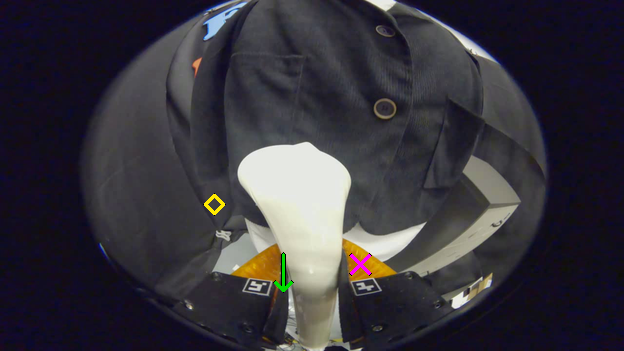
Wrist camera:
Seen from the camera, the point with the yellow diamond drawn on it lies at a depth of 0.88 m.
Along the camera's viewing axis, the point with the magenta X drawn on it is 0.09 m out.
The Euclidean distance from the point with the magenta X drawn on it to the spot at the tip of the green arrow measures 0.05 m.
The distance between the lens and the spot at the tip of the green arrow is 0.07 m.
